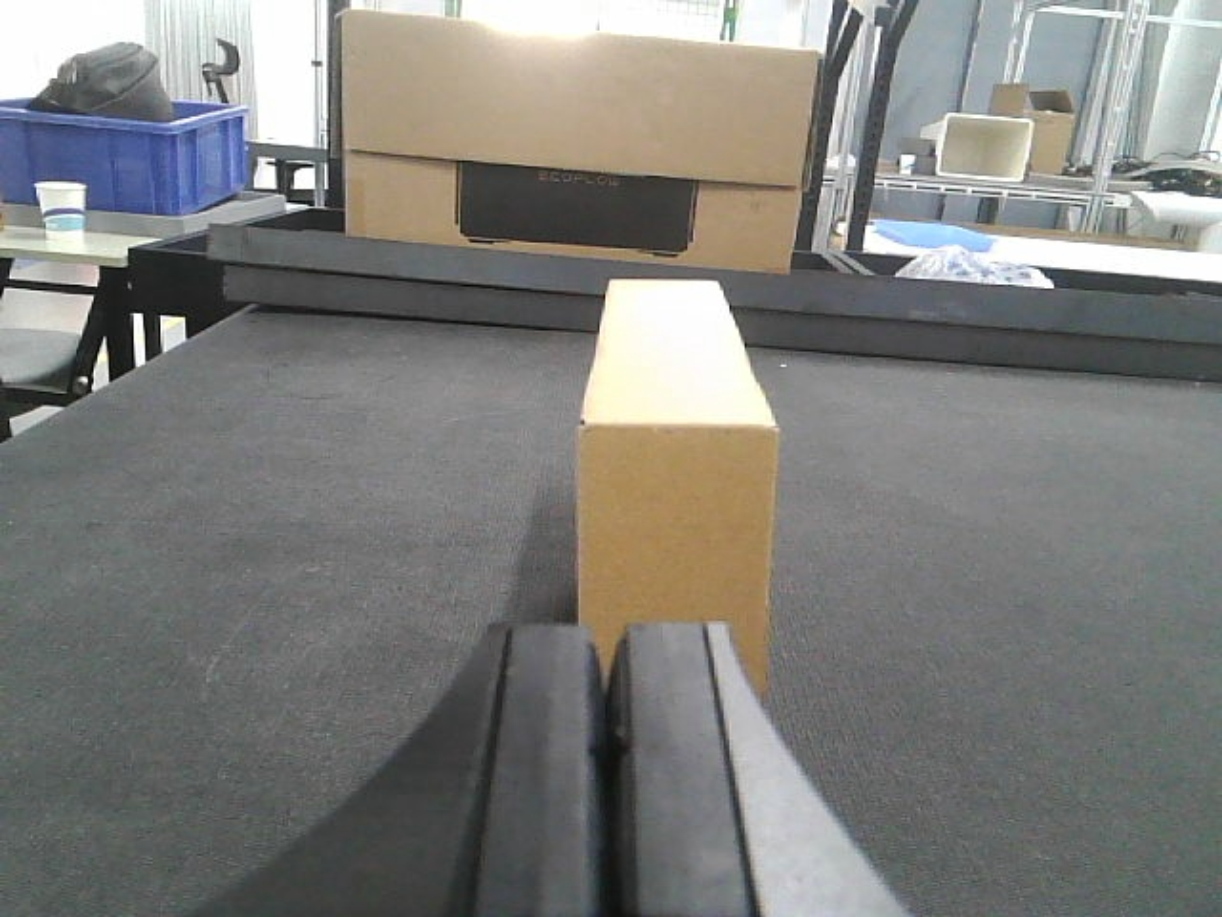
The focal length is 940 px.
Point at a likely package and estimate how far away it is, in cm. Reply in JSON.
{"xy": [600, 144], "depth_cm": 95.6}
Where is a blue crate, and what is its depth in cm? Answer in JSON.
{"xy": [176, 167], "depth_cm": 160.4}
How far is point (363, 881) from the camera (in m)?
0.072
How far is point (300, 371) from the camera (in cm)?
80.7
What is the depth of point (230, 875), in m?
0.295
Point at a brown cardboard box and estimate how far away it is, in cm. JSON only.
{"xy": [676, 438], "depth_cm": 26.1}
